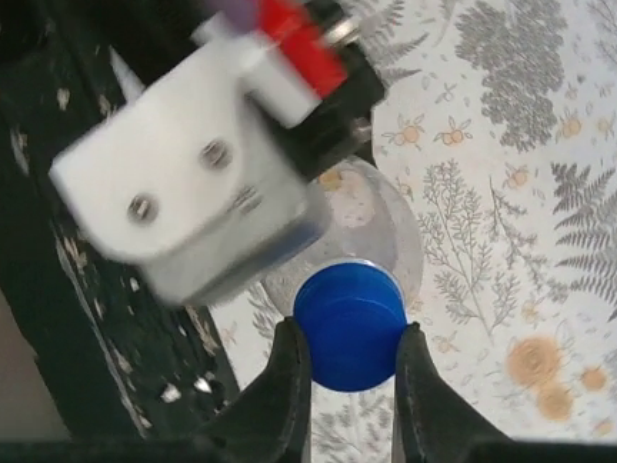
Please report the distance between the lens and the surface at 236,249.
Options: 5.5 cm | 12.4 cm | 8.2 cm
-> 12.4 cm
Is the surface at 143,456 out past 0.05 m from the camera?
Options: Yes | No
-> No
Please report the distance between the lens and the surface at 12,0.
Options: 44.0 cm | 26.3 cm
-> 44.0 cm
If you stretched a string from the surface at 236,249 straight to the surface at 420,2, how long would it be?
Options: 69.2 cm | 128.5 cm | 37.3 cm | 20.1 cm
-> 37.3 cm
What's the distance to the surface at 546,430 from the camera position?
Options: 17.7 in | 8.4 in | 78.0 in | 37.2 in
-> 17.7 in
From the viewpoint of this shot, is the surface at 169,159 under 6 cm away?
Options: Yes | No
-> No
